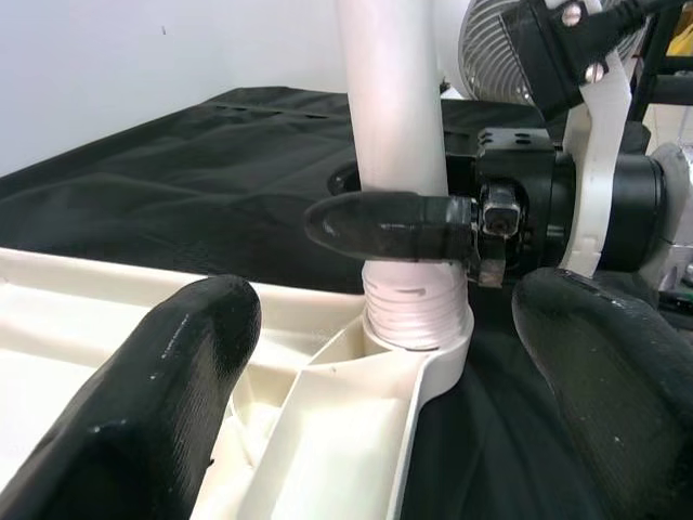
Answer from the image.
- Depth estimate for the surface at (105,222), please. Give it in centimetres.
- It's about 43.0 centimetres away.
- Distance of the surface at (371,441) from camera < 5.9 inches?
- no
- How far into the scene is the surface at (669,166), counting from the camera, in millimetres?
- Maybe 159 millimetres.
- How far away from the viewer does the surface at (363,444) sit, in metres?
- 0.203 metres or so.
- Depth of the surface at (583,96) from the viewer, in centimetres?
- Around 14.4 centimetres.
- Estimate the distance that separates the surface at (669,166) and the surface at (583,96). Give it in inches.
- Looks like 1.8 inches.
